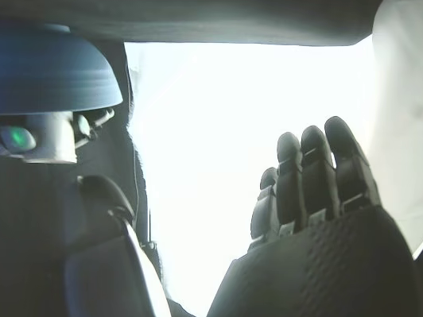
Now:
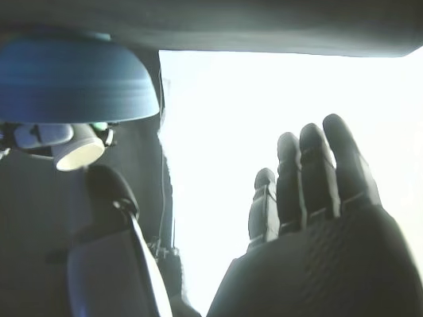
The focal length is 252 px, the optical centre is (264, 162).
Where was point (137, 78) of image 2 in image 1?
[99, 68]
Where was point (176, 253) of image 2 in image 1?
[153, 246]
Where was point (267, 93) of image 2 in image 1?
[233, 83]
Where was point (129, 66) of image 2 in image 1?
[89, 57]
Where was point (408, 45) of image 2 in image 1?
[355, 34]
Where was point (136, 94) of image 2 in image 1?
[98, 84]
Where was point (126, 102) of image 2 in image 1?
[89, 92]
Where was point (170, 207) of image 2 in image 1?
[144, 201]
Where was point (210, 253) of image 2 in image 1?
[187, 244]
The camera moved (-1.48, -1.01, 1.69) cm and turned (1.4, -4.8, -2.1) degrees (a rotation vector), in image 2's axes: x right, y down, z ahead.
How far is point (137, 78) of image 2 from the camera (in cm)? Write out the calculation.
Match in image 1: (99, 68)
Lens distortion: too large to triangulate
Depth by eye ~ 22.0 cm
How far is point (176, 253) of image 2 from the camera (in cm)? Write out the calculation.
Match in image 1: (153, 246)
Lens distortion: small
Corrected for the turn = (153, 246) rotated by (-1.4, 4.8, 2.1) degrees = (174, 246)
Disparity in y = 246 - 253 = -7 px, too small to triangulate
Depth by eye ~ 66.9 cm
